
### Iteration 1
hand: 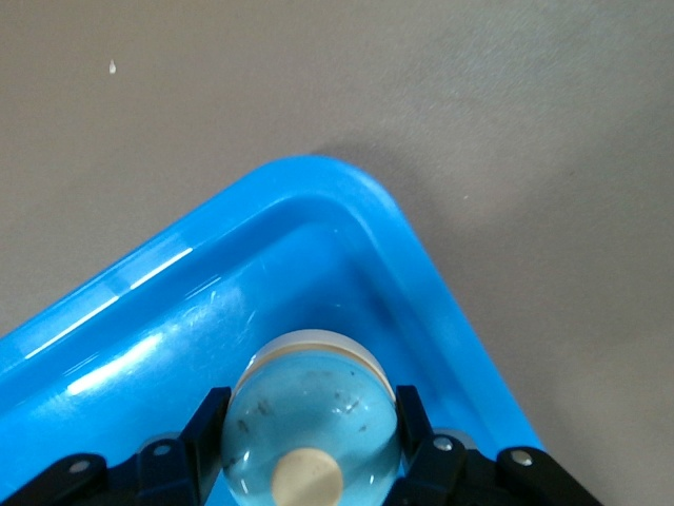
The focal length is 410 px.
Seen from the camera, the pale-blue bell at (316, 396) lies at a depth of 118 millimeters.
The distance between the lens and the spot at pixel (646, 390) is 173 millimeters.
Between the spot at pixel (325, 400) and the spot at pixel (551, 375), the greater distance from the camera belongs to the spot at pixel (551, 375).
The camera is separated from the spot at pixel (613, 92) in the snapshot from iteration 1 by 157 millimeters.

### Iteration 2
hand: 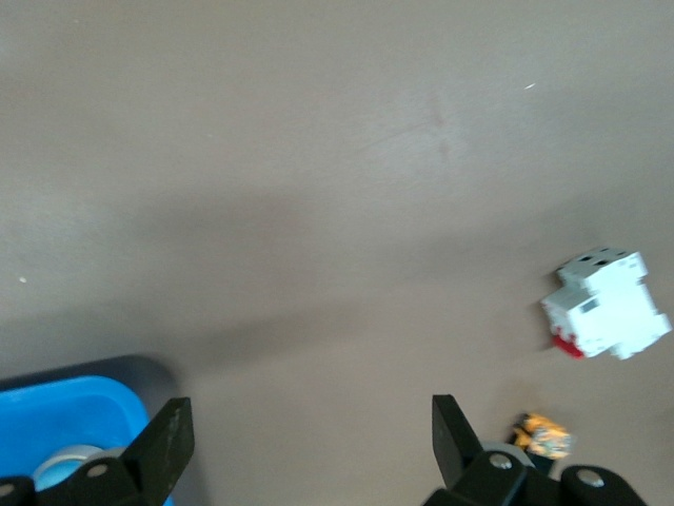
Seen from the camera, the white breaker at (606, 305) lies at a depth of 303 millimeters.
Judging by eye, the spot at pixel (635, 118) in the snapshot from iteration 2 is 316 millimeters from the camera.
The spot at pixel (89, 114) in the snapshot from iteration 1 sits 172 millimeters from the camera.
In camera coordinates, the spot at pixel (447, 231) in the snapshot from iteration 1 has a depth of 169 millimeters.
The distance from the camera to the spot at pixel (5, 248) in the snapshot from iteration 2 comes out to 294 millimeters.
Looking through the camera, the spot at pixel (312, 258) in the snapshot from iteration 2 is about 314 millimeters away.
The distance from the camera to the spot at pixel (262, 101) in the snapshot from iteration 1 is 166 millimeters.
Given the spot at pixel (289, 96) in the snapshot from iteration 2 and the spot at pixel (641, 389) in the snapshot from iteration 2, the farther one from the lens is the spot at pixel (641, 389) in the snapshot from iteration 2.
